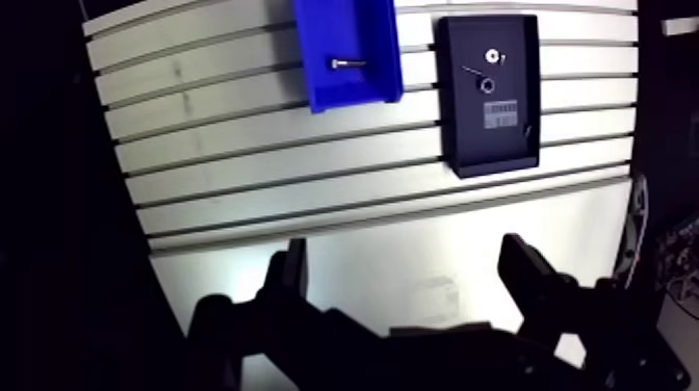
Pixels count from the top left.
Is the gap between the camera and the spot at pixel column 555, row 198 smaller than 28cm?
no
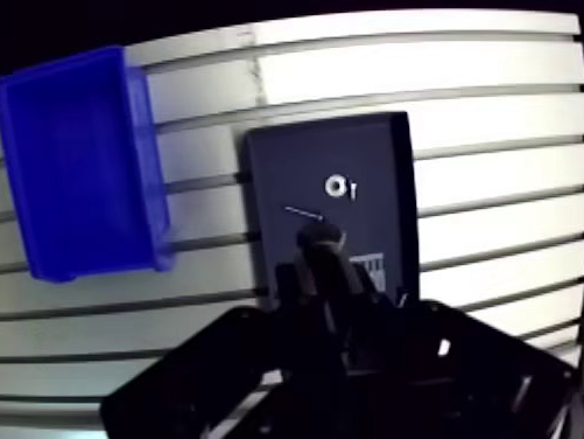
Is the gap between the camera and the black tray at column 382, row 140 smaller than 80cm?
yes
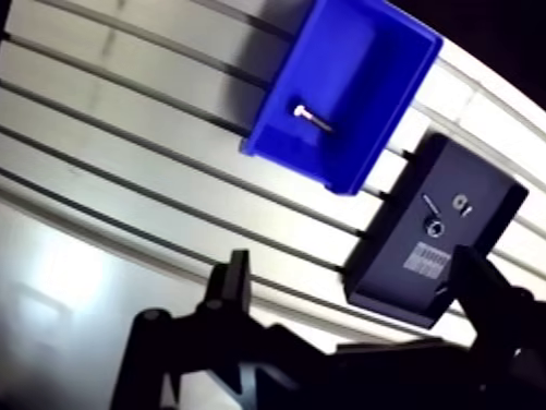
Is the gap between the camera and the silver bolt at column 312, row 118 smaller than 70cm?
yes
